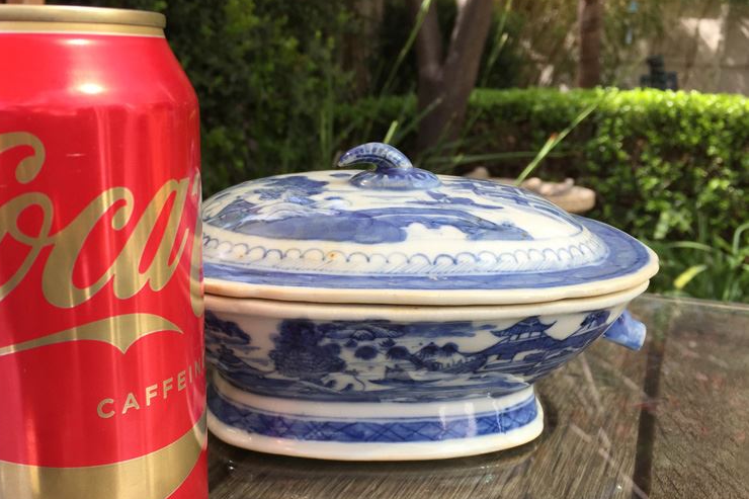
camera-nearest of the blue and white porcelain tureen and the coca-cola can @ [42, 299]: The coca-cola can
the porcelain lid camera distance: 0.335 m
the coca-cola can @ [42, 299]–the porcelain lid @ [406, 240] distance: 0.119 m
